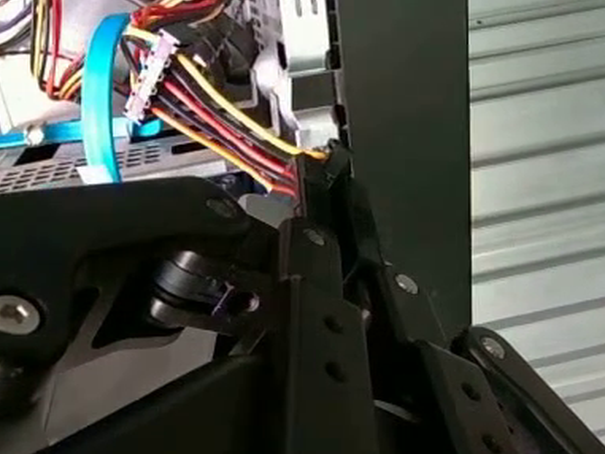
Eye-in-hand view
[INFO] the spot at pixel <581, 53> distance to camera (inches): 14.5
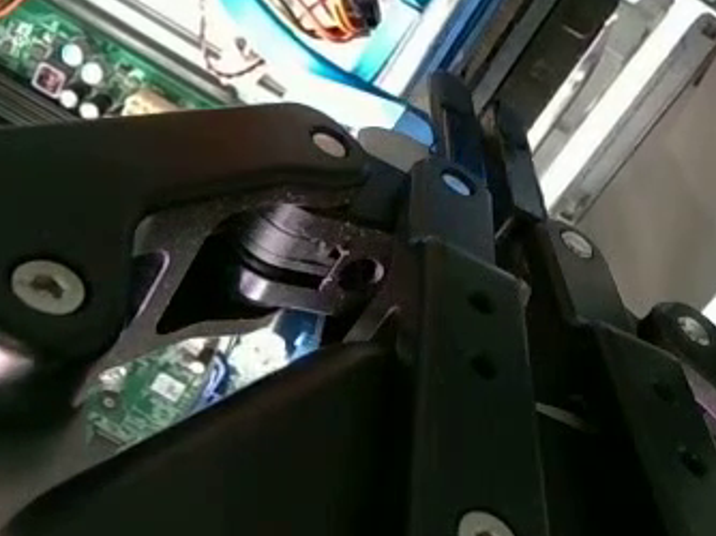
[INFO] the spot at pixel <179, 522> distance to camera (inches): 2.6
